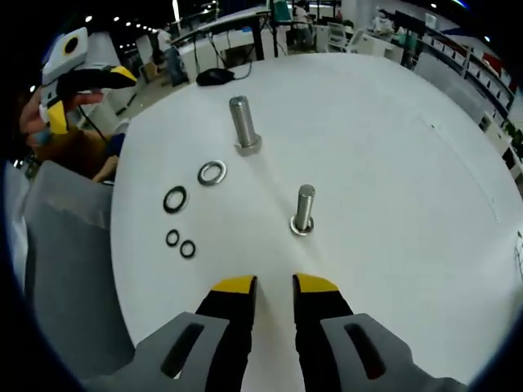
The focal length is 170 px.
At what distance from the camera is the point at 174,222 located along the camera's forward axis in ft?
0.544

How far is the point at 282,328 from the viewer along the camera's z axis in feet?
0.355

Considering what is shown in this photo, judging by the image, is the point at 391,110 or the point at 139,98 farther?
the point at 139,98

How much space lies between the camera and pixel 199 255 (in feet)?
0.478

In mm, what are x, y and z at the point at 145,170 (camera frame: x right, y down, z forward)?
(-187, -44, 217)

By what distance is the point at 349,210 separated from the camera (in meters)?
0.152

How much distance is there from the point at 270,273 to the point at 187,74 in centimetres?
217.0

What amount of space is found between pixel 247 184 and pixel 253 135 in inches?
2.29

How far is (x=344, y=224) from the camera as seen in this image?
0.146m

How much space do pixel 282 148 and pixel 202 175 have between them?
0.100 m

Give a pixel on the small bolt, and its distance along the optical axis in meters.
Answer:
(304, 210), 0.113 meters

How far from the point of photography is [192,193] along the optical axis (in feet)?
0.596

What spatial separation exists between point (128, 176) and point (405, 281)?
394 mm

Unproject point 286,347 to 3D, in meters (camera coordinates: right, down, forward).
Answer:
(0.015, 0.116, 0.098)

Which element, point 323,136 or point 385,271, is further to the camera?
point 323,136

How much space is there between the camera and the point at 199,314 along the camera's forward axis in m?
0.056

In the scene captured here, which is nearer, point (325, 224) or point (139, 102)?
point (325, 224)

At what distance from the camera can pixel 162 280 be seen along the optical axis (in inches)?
5.30
